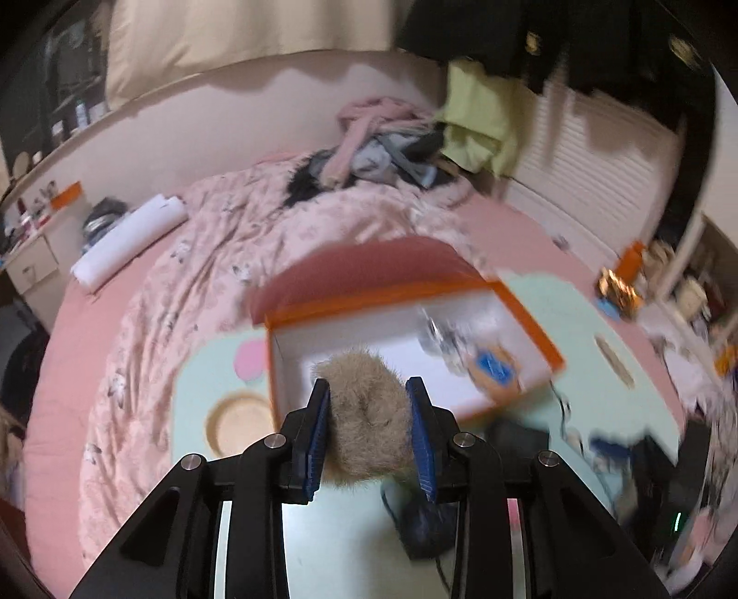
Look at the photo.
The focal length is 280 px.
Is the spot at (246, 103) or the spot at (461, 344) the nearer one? I'd say the spot at (461, 344).
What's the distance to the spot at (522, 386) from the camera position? Depth: 9.4 inches.
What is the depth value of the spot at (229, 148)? Its depth is about 39.4 inches.
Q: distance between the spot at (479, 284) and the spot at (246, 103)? That's roughly 48.6 inches.
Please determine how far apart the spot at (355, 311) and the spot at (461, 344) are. About 4.9 inches apart.
